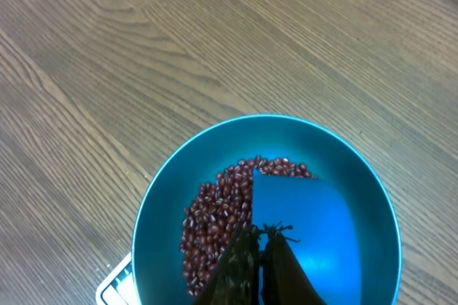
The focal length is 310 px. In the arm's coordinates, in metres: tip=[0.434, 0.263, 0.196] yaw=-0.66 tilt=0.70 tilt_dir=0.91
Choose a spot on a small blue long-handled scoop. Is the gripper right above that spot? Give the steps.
Small blue long-handled scoop: at (300, 202)
Where the gripper would land: (266, 228)
Error right in the picture ≈ 0.016 m
Error up in the picture ≈ 0.015 m
Picture right, in the arm's axes = (cos(yaw), sin(yaw)) = (cos(-0.66), sin(-0.66)) = (0.790, -0.613)
Picture up, in the arm's axes = (-sin(yaw), cos(yaw)) = (0.613, 0.790)
Move = error right × picture right + error up × picture up = 0.016 × (0.790, -0.613) + 0.015 × (0.613, 0.790) = (0.022, 0.002) m
Target = tip + move = (0.434, 0.263) + (0.022, 0.002) = (0.456, 0.265) m
Distance to move = √(0.022² + 0.002²) = 0.022 m
Lined up (within 0.02 m)? 0.022 ≥ 0.02, so no
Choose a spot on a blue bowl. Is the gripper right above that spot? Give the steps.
Blue bowl: at (273, 136)
Where the gripper would land: (266, 228)
Error right in the picture ≈ 0.006 m
Error up in the picture ≈ 0.071 m
Picture right, in the arm's axes = (cos(yaw), sin(yaw)) = (cos(-0.66), sin(-0.66)) = (0.790, -0.613)
Picture up, in the arm's axes = (-sin(yaw), cos(yaw)) = (0.613, 0.790)
Move = error right × picture right + error up × picture up = 0.006 × (0.790, -0.613) + 0.071 × (0.613, 0.790) = (0.048, 0.052) m
Target = tip + move = (0.434, 0.263) + (0.048, 0.052) = (0.482, 0.315) m
Distance to move = √(0.048² + 0.052²) = 0.071 m
Lined up (within 0.02 m)? 0.071 ≥ 0.02, so no
